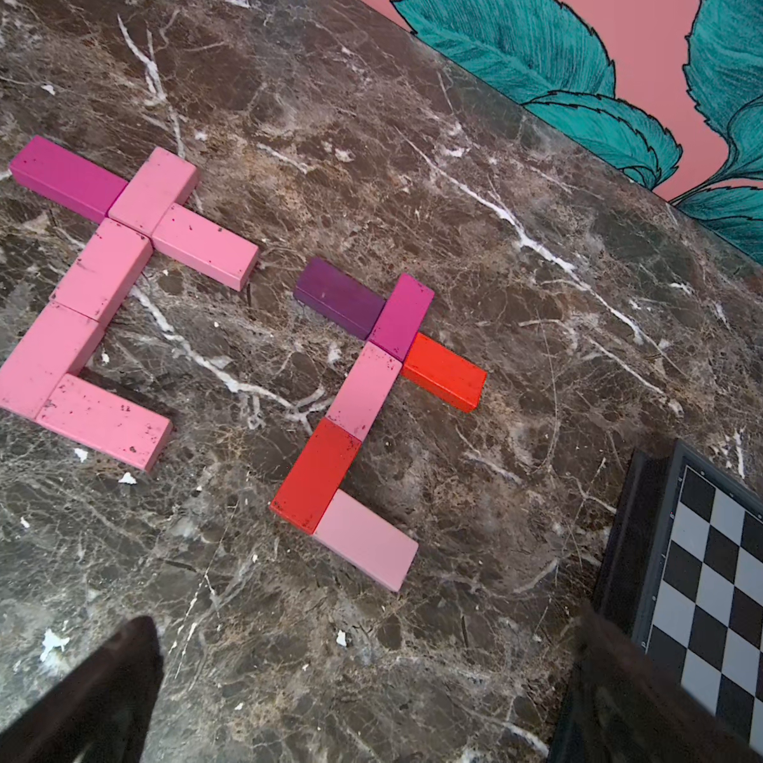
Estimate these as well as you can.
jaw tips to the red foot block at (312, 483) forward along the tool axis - 14.6 cm.
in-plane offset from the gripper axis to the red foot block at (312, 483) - Left 3.3 cm; down 7.4 cm.
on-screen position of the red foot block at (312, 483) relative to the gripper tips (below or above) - Above.
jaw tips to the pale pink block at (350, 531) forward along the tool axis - 13.2 cm.
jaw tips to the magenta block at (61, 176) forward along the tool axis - 23.1 cm.
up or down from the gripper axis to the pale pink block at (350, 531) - Down.
